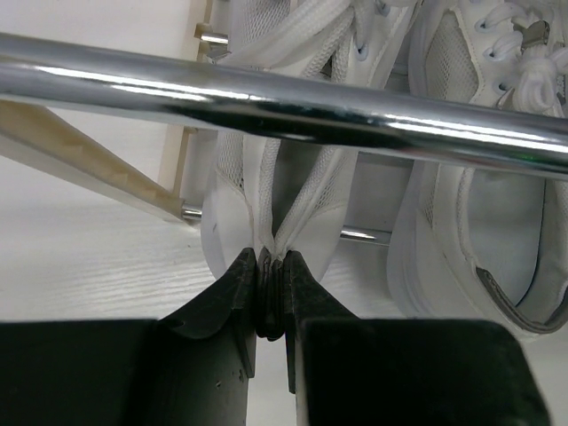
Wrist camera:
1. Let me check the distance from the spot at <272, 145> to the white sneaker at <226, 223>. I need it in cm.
3.8
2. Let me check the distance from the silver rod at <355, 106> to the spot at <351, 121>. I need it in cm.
0.3
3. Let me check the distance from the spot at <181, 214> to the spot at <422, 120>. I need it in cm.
17.0
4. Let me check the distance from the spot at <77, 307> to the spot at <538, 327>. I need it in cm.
24.8
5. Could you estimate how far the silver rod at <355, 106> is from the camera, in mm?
66
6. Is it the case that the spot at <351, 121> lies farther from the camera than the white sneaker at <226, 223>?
no
